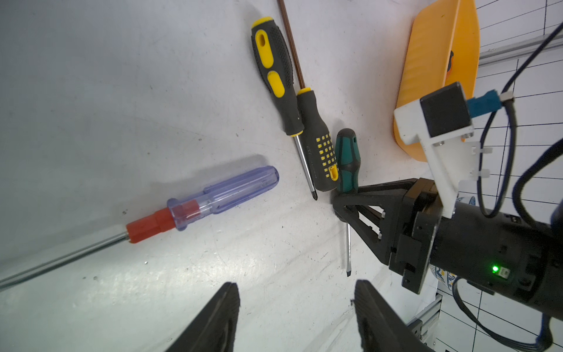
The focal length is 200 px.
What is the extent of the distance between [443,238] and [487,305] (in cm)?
66.5

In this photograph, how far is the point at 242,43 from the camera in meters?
0.15

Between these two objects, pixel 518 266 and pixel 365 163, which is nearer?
pixel 518 266

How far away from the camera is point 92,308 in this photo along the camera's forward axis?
4.43 inches

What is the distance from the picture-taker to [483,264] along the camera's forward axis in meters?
0.14

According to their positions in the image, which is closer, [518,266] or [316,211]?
[518,266]

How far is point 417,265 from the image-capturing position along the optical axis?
5.62 inches

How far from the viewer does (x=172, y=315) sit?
140mm

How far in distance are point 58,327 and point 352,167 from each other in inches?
9.15

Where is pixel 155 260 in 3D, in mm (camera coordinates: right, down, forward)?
(-88, 52, 130)

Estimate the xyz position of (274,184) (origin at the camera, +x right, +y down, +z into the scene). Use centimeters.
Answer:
(-1.1, 0.7, 16.6)

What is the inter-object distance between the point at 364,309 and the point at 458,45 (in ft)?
1.63

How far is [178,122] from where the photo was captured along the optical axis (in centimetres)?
13.1

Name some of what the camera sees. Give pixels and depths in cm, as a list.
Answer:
- blue screwdriver (225, 192): 14.0 cm

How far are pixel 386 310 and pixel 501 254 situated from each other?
13.0cm

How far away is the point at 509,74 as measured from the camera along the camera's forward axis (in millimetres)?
588

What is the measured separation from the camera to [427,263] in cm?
14.4

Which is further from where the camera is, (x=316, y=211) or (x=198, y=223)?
(x=316, y=211)
